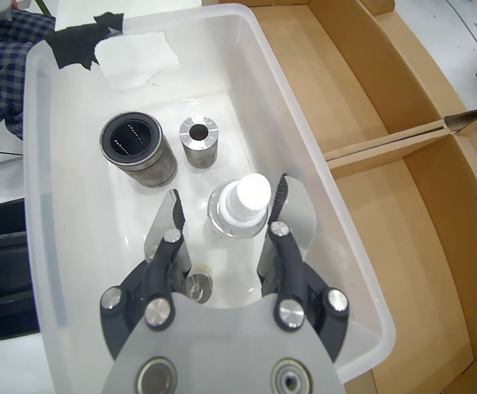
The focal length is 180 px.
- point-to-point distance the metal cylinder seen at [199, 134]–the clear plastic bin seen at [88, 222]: 145 millimeters
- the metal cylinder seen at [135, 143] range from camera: 172 millimeters
